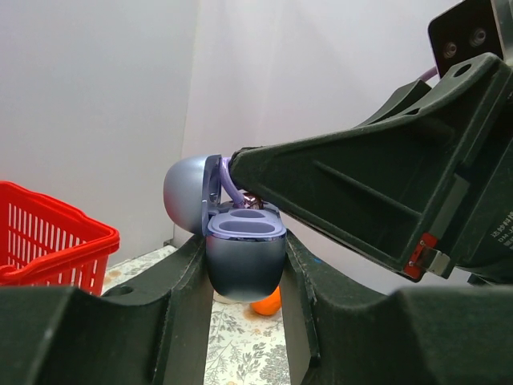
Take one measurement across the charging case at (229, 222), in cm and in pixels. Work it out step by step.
Physical span ≈ 6.0 cm
Opposite edges: (190, 158), (272, 292)
Apparent span = sqrt((272 - 190)^2 + (292 - 158)^2) = 157 px
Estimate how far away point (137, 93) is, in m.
0.751
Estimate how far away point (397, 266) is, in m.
0.126
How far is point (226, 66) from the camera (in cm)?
81.8
